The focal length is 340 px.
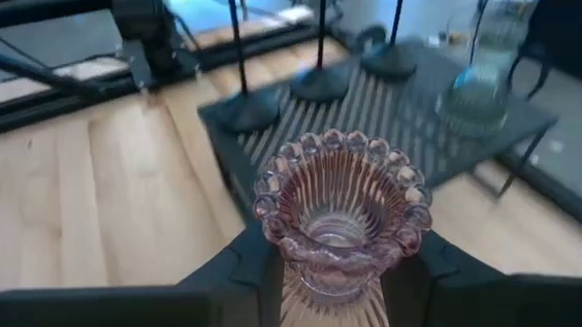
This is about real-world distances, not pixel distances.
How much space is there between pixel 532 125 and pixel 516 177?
0.148m

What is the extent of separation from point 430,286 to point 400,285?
0.014 meters

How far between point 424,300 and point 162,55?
0.660 metres

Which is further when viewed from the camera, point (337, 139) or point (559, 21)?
point (559, 21)

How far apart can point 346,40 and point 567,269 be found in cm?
54.2

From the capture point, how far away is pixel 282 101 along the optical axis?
37.1 cm

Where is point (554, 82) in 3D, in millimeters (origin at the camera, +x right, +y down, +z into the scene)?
(1568, -484, 1953)

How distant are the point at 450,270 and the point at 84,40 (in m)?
1.102

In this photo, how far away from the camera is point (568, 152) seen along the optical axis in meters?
1.577

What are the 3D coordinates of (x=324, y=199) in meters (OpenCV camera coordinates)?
(0.008, 0.009, 0.084)

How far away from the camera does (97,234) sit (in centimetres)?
42.3

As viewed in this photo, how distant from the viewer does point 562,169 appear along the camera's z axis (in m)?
1.508

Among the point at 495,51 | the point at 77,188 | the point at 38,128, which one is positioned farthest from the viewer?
the point at 38,128

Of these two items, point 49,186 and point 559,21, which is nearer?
point 49,186

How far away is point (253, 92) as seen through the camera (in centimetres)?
35.9

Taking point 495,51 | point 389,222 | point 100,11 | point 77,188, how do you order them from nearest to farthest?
point 389,222 < point 495,51 < point 77,188 < point 100,11

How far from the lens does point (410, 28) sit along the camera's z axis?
99.55 inches

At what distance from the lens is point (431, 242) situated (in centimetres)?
7.5

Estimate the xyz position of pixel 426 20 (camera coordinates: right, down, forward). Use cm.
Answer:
(107.0, -112.9, 260.5)

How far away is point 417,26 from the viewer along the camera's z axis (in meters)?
2.547

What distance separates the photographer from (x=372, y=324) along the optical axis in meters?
0.334

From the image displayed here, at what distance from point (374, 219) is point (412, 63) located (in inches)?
14.52

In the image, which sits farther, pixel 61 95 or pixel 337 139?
pixel 61 95
